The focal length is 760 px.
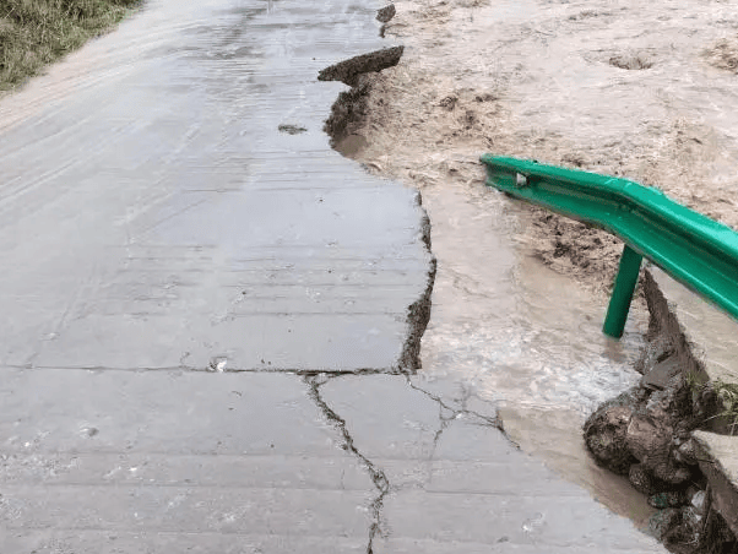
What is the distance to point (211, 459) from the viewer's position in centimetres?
254

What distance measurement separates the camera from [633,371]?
3513 millimetres

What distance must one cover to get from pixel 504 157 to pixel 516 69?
10.2ft

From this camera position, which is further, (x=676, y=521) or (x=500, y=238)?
(x=500, y=238)

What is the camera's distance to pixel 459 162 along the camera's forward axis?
5.91m

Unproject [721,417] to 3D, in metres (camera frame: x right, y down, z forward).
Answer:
(1.25, 0.50, 2.71)

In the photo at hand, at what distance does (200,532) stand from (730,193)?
14.3 ft

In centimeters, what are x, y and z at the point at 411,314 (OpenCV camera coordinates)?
(19, 16, 342)

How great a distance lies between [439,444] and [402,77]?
5839 mm

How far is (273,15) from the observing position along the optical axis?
31.0ft

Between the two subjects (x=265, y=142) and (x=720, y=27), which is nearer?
(x=265, y=142)

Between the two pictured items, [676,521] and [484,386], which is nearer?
[676,521]

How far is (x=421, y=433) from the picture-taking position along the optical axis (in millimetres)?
2641

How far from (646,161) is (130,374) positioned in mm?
4239

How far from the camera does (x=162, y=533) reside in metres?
2.25

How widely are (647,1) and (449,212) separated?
6700mm

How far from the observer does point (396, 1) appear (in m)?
11.0

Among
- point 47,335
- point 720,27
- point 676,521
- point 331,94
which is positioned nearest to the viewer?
point 676,521

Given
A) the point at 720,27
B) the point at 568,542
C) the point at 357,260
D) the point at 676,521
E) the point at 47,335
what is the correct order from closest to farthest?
the point at 568,542 → the point at 676,521 → the point at 47,335 → the point at 357,260 → the point at 720,27

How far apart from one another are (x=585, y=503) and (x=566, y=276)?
7.95ft

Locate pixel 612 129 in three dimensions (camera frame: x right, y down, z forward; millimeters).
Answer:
(2039, -1240, 6225)

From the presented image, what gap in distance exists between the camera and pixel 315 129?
18.8 feet

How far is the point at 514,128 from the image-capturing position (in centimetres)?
653
